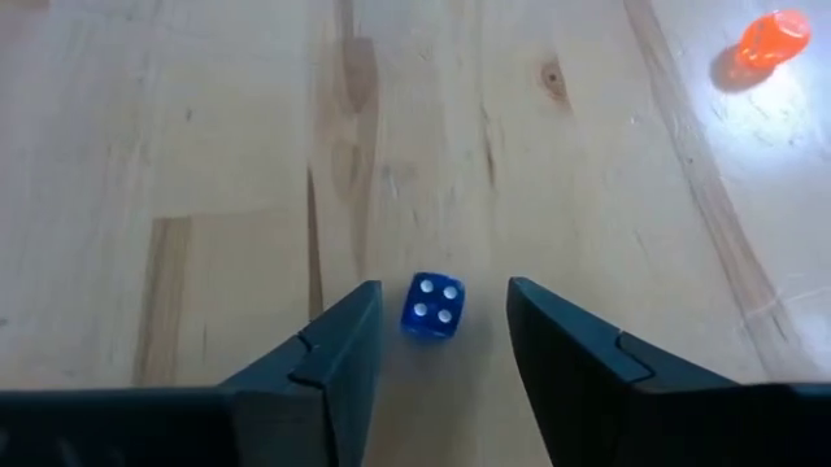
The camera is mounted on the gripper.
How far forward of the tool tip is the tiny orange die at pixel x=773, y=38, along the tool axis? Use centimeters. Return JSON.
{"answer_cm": 6.6}

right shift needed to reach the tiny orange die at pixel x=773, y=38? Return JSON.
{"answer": true}

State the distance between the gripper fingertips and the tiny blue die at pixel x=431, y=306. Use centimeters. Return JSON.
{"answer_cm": 1.0}

